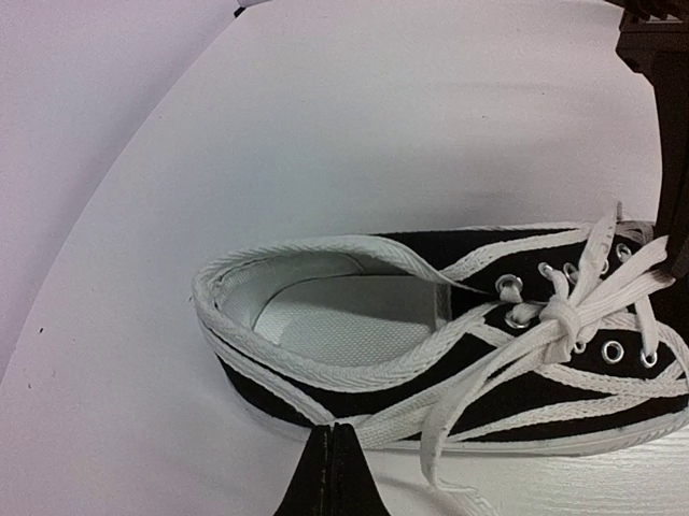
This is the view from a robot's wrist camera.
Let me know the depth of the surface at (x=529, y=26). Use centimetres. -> Around 29 cm.
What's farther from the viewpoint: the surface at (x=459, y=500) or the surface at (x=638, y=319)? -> The surface at (x=459, y=500).
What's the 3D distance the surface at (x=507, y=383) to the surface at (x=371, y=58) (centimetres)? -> Around 32 cm.
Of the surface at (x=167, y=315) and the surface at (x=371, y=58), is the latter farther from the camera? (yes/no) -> Yes.
